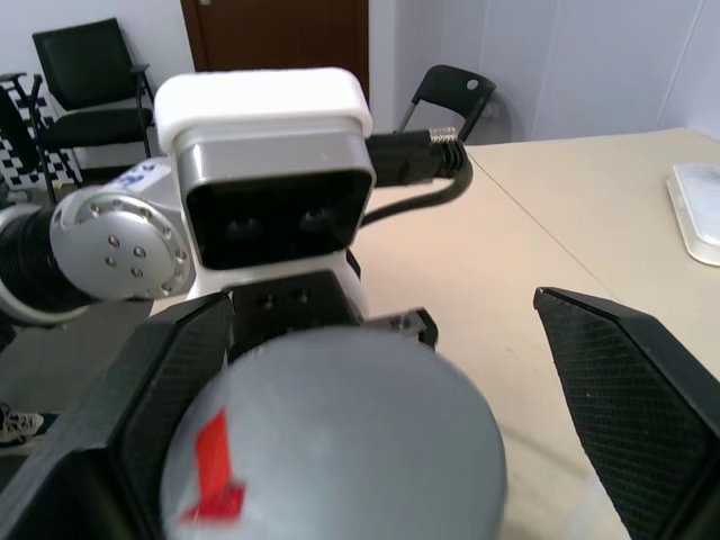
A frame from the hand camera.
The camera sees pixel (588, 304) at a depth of 0.08 meters.
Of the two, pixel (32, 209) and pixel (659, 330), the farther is pixel (32, 209).
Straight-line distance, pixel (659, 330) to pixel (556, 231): 0.44 meters.
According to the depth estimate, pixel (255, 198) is 0.10 meters from the camera.
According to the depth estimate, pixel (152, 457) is 0.06 meters from the camera.
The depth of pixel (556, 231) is 0.47 meters.
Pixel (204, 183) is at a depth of 0.09 meters.
